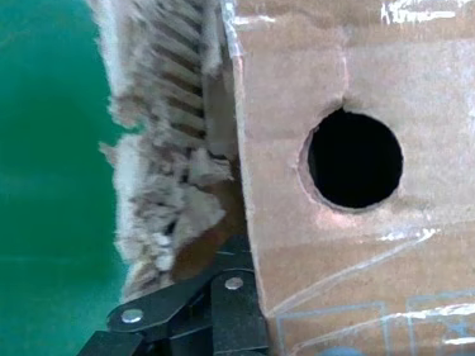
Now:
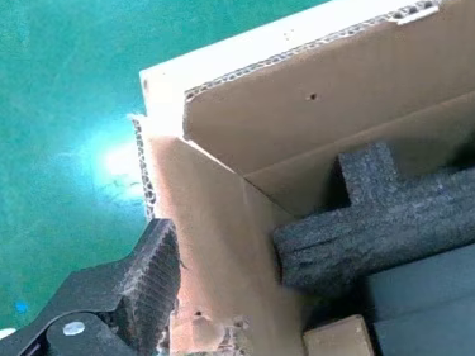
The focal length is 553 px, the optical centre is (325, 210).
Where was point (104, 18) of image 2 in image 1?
out of view
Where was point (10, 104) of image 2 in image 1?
out of view
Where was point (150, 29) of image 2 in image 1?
out of view
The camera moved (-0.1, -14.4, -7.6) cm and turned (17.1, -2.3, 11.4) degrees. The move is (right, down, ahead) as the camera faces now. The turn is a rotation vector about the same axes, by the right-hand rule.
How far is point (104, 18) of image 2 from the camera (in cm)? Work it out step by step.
Same point in image 1: out of view, so can't triangulate
Depth ≈ 48.4 cm
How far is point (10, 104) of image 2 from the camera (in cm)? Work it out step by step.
Same point in image 1: out of view, so can't triangulate
Depth ≈ 48.8 cm
